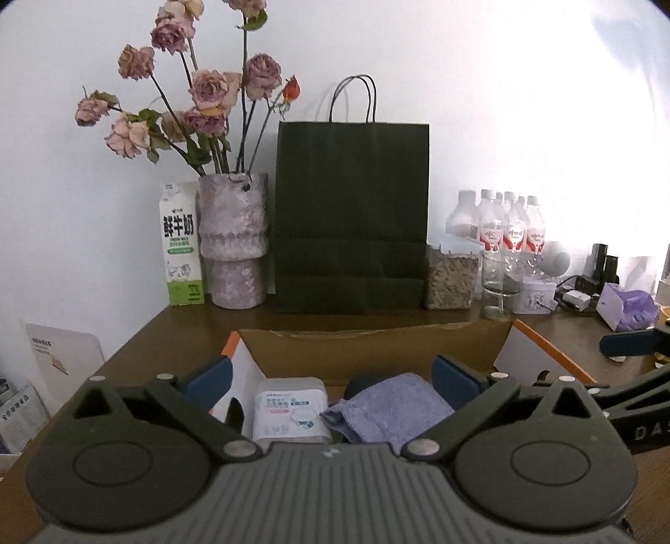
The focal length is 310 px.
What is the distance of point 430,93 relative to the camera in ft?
1.748

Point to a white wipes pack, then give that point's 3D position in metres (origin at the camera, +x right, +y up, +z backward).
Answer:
(290, 408), at (-0.034, -0.106, -0.241)

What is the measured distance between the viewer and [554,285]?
51.2 centimetres

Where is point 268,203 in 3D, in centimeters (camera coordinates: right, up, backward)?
(-11.8, 14.1, -55.6)

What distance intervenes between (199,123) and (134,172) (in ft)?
1.098

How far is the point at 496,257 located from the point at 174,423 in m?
0.623

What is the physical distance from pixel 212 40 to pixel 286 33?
0.534ft

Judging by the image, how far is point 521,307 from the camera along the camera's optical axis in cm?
52.5

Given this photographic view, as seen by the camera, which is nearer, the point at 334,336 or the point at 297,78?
the point at 334,336

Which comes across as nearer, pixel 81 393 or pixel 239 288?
pixel 81 393

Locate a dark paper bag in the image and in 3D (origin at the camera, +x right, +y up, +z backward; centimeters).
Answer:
[352,218], at (3.3, 10.0, -50.2)

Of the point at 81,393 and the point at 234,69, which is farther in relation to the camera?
the point at 234,69

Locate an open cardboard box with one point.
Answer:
[373, 347]

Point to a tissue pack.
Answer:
[626,308]

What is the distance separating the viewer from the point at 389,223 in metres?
0.500

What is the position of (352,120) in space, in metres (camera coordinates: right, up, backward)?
(0.040, 0.313, -0.558)

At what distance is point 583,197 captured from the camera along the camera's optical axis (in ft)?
1.916

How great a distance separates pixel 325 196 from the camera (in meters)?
0.495

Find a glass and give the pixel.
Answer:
(501, 285)

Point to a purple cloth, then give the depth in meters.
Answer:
(394, 408), 0.235 meters

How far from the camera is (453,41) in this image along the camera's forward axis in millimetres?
490

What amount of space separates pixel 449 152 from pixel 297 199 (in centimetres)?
33.2

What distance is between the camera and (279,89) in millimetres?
514
